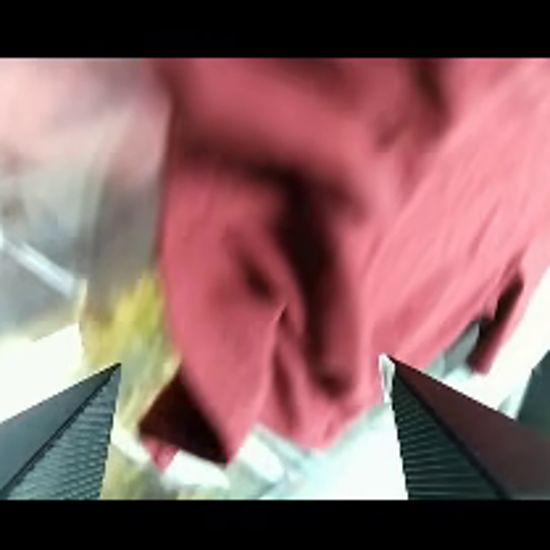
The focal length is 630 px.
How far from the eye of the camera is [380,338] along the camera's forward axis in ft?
1.305

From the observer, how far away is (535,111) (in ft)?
1.380

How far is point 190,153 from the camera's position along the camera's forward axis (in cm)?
21.2

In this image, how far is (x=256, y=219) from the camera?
251 millimetres

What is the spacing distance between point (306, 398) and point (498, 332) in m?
0.305

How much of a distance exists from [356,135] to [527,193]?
26.1 centimetres

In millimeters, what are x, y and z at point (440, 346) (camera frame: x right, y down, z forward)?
(128, 55, 492)

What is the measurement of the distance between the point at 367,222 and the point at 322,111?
0.073 m

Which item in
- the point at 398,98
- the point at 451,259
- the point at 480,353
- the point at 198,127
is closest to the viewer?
the point at 198,127

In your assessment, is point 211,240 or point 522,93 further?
point 522,93

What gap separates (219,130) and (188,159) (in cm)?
1.5

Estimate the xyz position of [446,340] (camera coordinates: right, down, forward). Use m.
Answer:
(0.133, 0.051, 0.498)

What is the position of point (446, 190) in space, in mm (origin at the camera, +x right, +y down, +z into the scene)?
(99, -49, 371)

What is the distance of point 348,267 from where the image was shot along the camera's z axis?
312 mm

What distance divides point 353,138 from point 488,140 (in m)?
0.148

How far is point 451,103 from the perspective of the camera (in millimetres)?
329

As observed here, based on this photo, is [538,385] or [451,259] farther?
[538,385]

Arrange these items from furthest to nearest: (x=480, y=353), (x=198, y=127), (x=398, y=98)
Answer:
(x=480, y=353), (x=398, y=98), (x=198, y=127)

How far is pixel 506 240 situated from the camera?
497 millimetres

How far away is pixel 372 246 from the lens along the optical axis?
1.062ft

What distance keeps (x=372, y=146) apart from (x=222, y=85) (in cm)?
9.8

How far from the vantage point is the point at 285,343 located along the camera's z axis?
316mm

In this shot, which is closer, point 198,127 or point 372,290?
point 198,127
